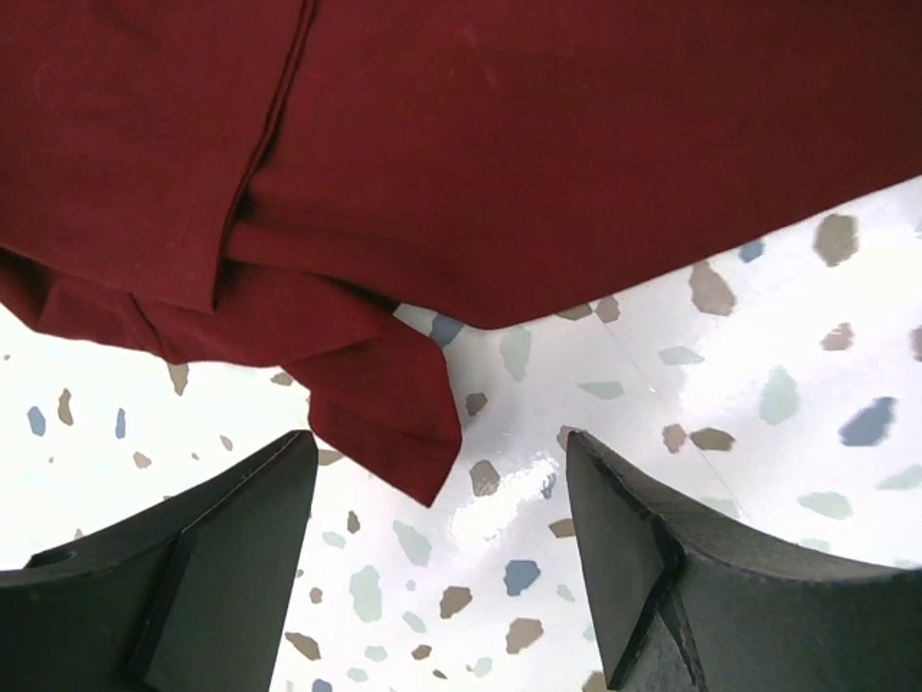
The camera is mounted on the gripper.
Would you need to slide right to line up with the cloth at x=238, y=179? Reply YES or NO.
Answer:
NO
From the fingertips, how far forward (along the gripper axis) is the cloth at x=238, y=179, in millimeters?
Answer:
89 millimeters
